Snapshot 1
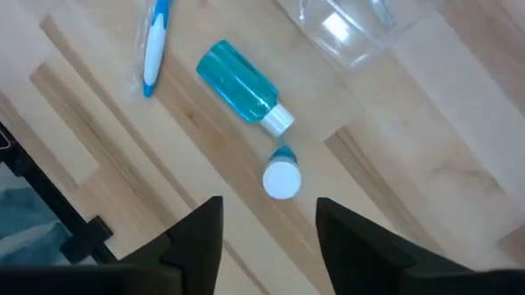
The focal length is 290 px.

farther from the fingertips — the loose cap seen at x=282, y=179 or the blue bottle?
the blue bottle
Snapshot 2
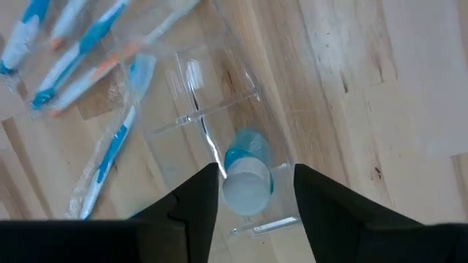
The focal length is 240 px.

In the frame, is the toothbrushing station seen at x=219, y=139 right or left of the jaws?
left
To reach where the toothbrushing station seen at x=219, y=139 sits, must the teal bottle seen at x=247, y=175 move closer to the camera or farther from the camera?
farther
